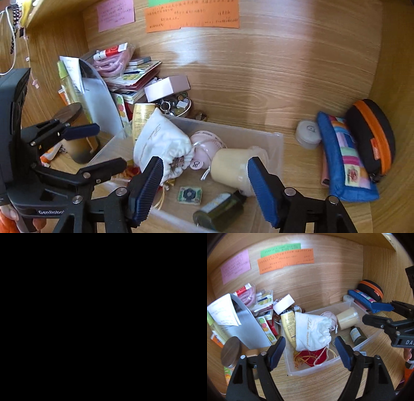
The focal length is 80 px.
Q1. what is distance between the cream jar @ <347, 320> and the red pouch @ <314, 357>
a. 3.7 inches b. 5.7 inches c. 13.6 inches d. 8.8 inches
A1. b

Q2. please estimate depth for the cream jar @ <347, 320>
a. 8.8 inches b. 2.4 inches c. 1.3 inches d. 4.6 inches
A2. a

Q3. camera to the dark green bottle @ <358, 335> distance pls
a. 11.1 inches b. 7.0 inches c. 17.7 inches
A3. b

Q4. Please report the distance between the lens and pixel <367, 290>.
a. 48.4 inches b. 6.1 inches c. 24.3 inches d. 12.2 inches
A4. d

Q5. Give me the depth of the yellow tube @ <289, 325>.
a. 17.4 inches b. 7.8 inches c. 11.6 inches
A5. b

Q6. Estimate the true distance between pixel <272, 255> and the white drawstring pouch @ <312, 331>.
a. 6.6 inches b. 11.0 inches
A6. b

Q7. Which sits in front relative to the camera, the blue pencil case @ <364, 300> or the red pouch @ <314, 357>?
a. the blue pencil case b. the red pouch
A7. b

